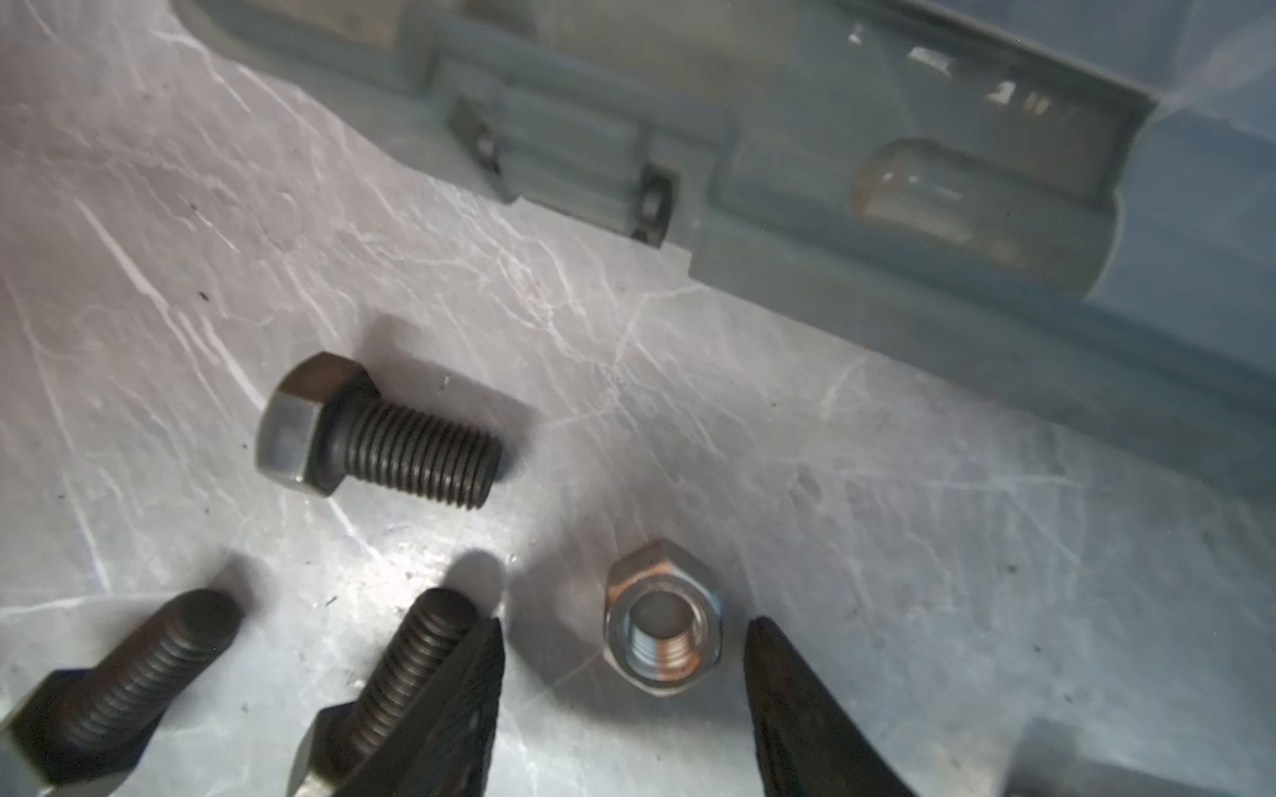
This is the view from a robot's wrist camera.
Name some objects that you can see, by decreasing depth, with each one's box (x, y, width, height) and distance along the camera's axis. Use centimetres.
silver hex nut: [604, 539, 119, 157]; 10.0 cm
dark metal bolt: [332, 588, 147, 186]; 9.1 cm
dark metal bolt: [50, 589, 193, 165]; 9.1 cm
dark metal bolt: [257, 353, 245, 155]; 8.2 cm
silver hex nut: [255, 352, 125, 144]; 8.0 cm

